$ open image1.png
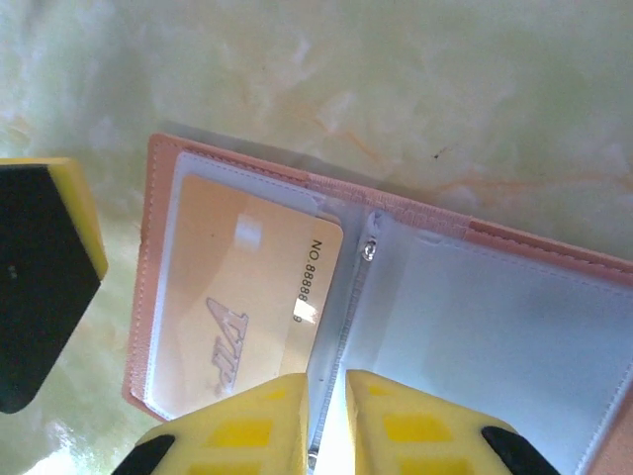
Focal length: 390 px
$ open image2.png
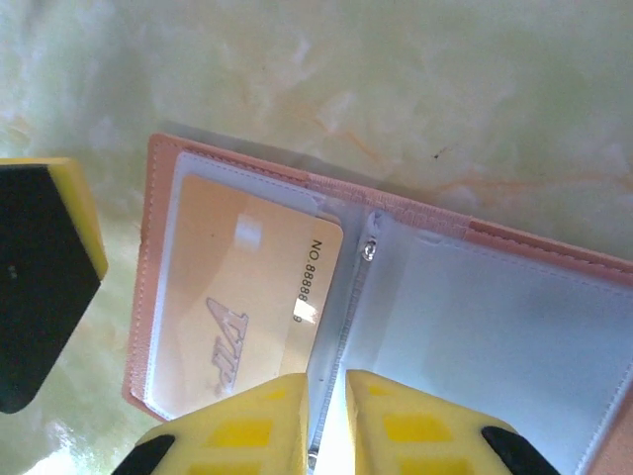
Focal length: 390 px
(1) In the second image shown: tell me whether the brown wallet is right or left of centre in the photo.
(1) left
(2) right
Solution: 2
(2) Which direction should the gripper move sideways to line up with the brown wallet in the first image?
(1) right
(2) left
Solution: 1
